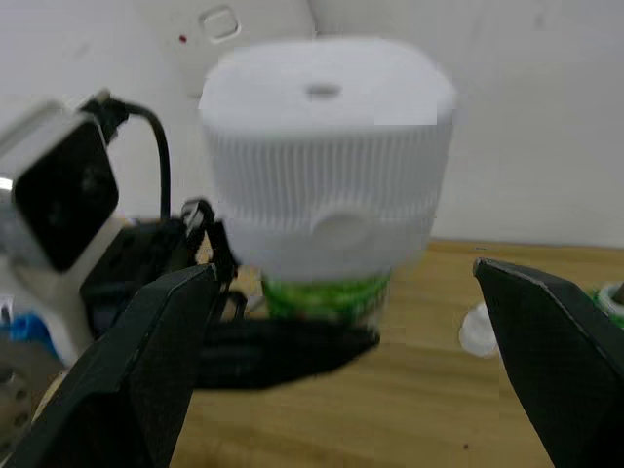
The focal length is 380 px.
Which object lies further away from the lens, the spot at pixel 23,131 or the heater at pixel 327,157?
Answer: The spot at pixel 23,131.
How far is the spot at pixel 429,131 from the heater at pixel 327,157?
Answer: Roughly 0.021 m.
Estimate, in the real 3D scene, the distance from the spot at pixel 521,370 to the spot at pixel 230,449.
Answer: Roughly 0.241 m.
